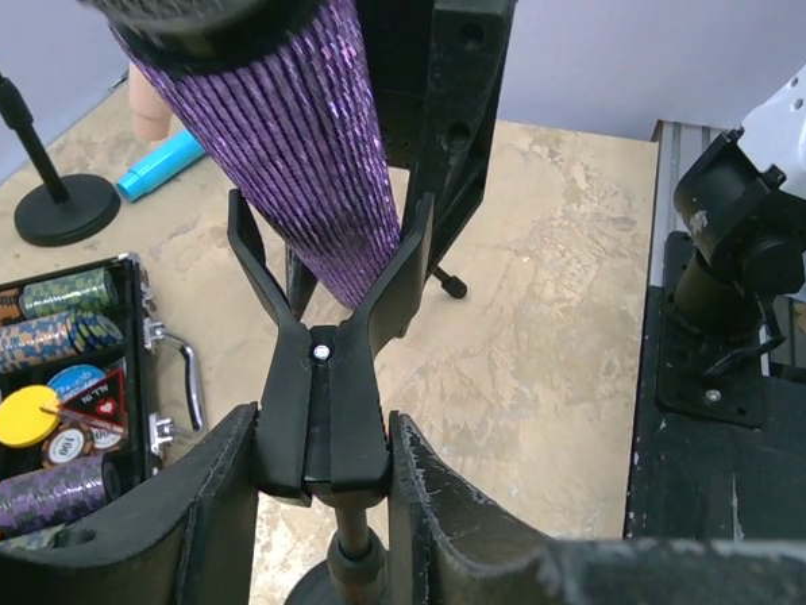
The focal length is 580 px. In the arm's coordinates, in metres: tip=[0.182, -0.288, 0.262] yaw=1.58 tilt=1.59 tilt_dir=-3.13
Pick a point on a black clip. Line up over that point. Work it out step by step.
Black clip: at (319, 459)
Spot straight below the gripper: (323, 424)
Error right in the picture ≈ 0.002 m
Error up in the picture ≈ -0.020 m
Picture right, in the arm's axes = (cos(yaw), sin(yaw)) = (cos(1.58), sin(1.58)) = (-0.009, 1.000)
Picture up, in the arm's axes = (-sin(yaw), cos(yaw)) = (-1.000, -0.009)
Move = error right × picture right + error up × picture up = 0.002 × (-0.009, 1.000) + (-0.020) × (-1.000, -0.009) = (0.020, 0.002) m
New position = tip + move = (0.182, -0.288) + (0.020, 0.002) = (0.202, -0.286) m
Length of the move = √(0.020² + 0.002²) = 0.02010 m
Lined up already (within 0.02 m)? 0.02010 ≥ 0.02, so no
